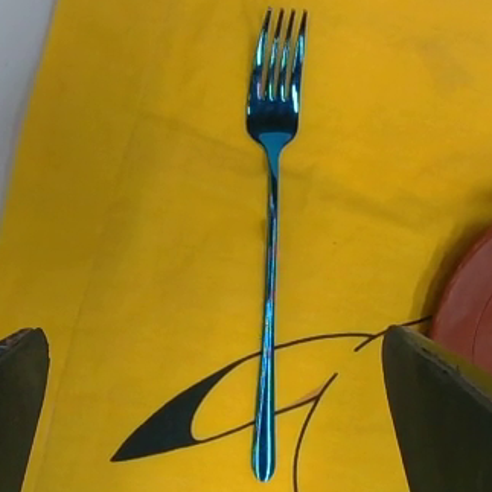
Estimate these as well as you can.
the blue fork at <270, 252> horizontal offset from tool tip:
right: 2.6 centimetres
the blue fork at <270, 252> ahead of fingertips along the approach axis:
10.1 centimetres
